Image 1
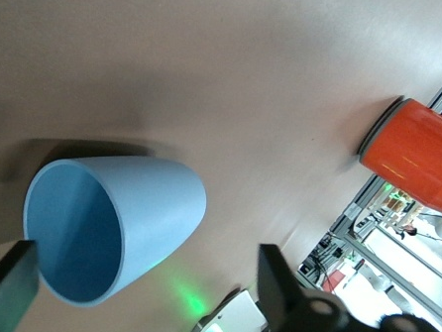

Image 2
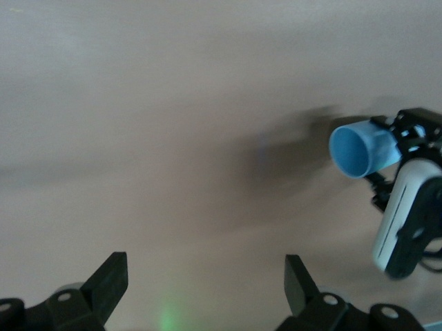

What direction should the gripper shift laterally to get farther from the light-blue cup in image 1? right
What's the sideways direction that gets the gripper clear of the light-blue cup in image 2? left
